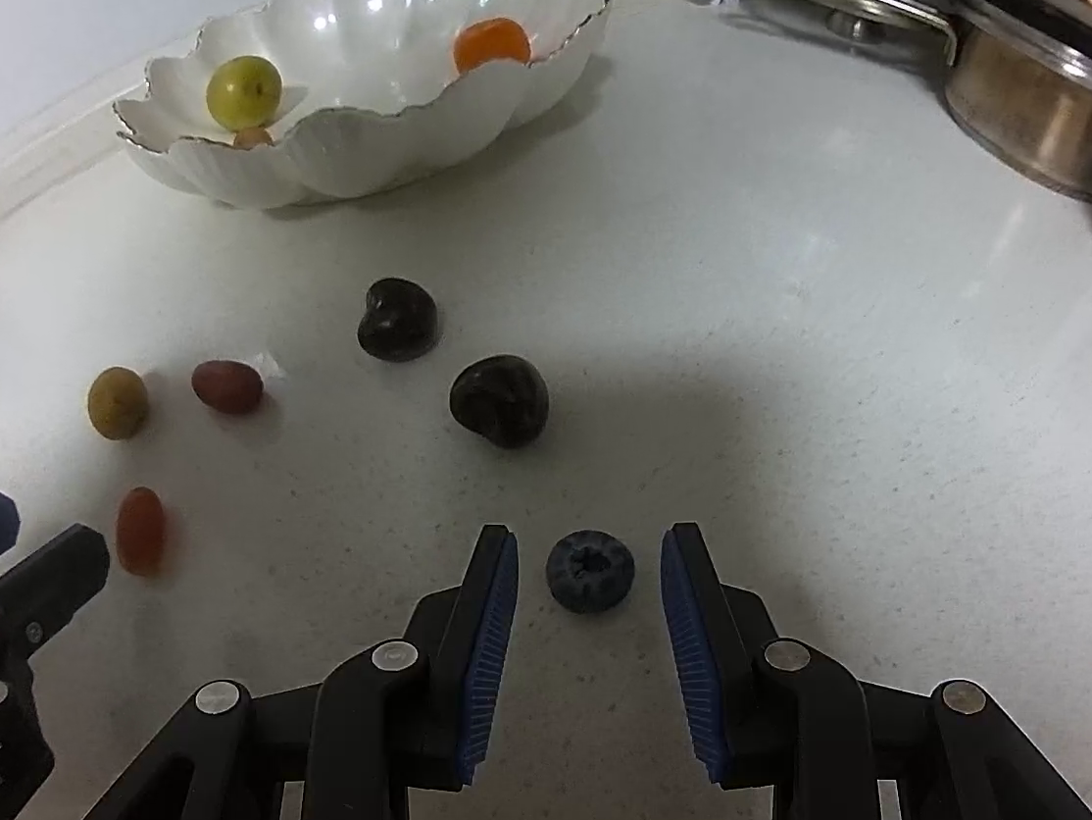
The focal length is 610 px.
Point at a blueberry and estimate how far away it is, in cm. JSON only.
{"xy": [590, 569], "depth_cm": 14.6}
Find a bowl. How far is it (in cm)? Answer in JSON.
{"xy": [345, 156], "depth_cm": 20.8}
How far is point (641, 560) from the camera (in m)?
0.161
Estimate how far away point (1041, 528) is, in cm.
15.8
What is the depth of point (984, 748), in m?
0.052
